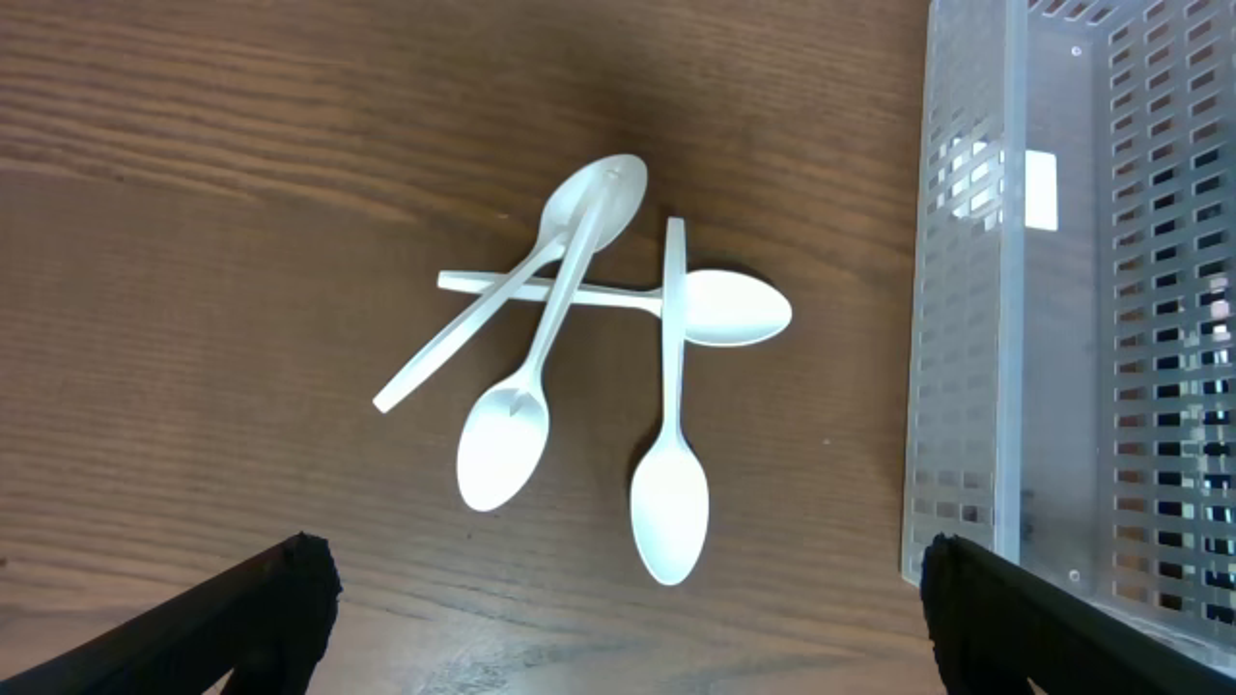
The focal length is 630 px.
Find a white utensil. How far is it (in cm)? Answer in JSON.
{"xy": [572, 195], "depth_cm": 30.2}
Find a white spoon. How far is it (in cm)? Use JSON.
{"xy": [667, 483], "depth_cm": 28.5}
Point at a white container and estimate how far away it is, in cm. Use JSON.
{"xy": [1070, 444], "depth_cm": 31.8}
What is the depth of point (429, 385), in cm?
29.2
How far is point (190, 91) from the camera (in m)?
0.303
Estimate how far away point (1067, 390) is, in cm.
32.2
